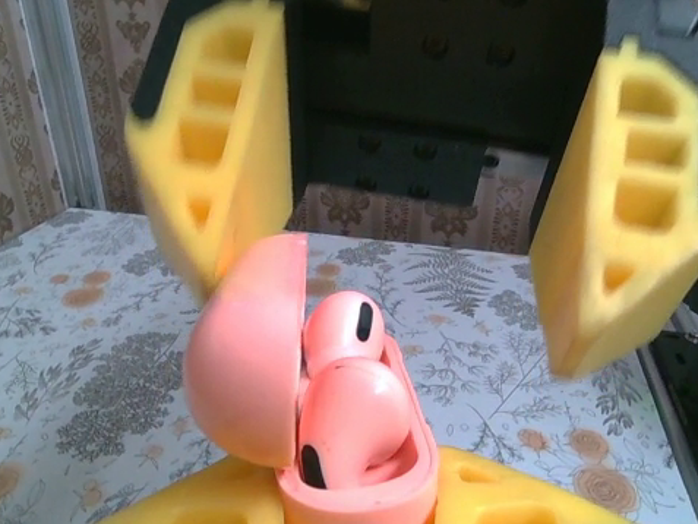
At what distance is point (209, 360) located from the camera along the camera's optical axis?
0.063 metres

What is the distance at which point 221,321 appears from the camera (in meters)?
0.066

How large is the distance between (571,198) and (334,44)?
75mm

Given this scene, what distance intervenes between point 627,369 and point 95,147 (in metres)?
0.732

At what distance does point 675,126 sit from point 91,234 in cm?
72.4

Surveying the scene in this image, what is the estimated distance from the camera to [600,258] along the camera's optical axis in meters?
0.095

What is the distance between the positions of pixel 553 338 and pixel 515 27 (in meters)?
0.074

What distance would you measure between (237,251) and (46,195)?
80.0 cm

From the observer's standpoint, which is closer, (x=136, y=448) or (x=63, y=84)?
(x=136, y=448)

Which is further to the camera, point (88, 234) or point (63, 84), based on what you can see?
point (63, 84)

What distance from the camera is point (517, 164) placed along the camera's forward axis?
0.533 feet

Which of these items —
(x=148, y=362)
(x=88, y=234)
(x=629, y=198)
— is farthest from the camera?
(x=88, y=234)

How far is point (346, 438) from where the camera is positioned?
7.1cm

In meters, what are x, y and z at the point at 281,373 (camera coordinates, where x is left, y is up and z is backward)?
(0.007, -0.012, -0.063)

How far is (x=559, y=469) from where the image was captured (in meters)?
0.380

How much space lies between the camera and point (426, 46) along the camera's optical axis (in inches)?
5.57

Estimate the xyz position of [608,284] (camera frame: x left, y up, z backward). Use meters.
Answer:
(-0.043, -0.004, -0.095)

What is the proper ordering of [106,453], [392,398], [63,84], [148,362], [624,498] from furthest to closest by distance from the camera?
[63,84], [148,362], [106,453], [624,498], [392,398]

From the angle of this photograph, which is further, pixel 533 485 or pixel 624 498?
pixel 624 498

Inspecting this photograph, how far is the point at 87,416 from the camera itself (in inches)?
16.59

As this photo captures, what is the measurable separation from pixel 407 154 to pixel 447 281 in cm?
46.4

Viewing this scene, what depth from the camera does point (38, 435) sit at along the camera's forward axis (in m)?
0.402

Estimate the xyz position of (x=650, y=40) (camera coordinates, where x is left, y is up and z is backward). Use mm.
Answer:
(-60, 44, -113)
